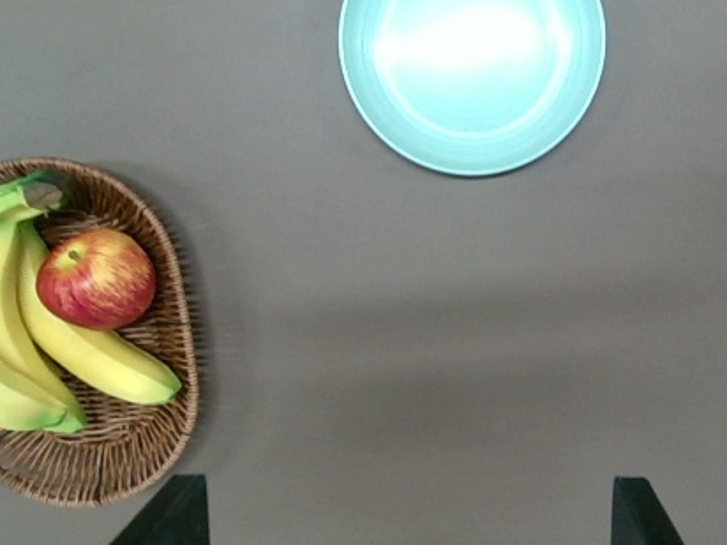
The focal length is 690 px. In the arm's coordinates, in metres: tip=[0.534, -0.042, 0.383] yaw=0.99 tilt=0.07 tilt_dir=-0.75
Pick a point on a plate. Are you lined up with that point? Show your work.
Plate: at (472, 13)
Spot straight below the gripper: (448, 236)
Gap right in the picture ≈ 0.021 m
Gap up in the picture ≈ 0.172 m
Picture right, in the arm's axes = (cos(yaw), sin(yaw)) = (cos(0.99), sin(0.99)) = (0.549, 0.836)
Picture up, in the arm's axes = (-sin(yaw), cos(yaw)) = (-0.836, 0.549)
Move = gap right × picture right + gap up × picture up = 0.021 × (0.549, 0.836) + 0.172 × (-0.836, 0.549) = (-0.132, 0.112) m
New position = tip + move = (0.534, -0.042) + (-0.132, 0.112) = (0.402, 0.070) m
Distance to move = √((-0.132)² + 0.112²) = 0.173 m
Lined up (within 0.02 m)? 0.173 ≥ 0.02, so no
